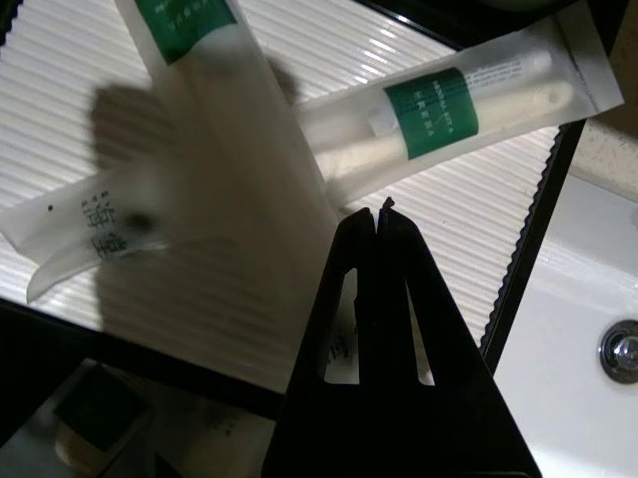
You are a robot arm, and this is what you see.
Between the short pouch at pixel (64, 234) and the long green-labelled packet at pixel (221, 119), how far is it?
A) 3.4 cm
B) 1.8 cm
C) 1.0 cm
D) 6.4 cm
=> D)
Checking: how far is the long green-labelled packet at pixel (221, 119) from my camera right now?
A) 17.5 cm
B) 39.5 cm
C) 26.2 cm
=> A)
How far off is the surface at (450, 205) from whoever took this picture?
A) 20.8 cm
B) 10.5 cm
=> A)
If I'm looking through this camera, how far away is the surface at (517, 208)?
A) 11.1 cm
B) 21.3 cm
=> B)
